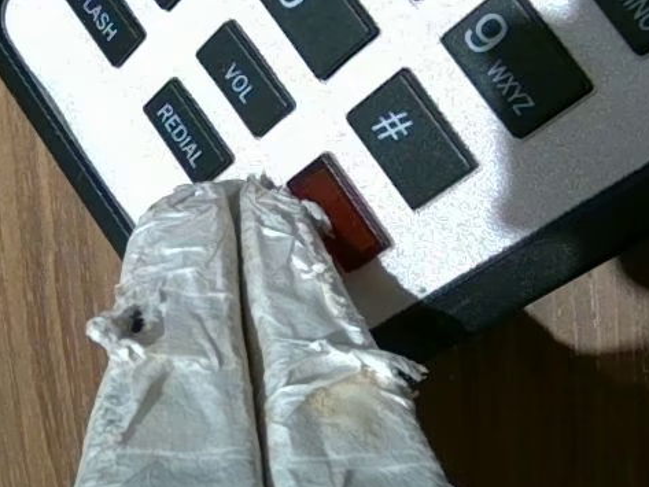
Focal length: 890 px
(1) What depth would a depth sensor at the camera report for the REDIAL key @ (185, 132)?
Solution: 126 mm.
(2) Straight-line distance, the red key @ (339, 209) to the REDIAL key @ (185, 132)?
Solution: 26 mm.
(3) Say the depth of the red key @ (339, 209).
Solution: 118 mm.
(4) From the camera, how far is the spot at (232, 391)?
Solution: 85 mm.
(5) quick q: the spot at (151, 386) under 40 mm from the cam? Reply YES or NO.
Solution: NO.
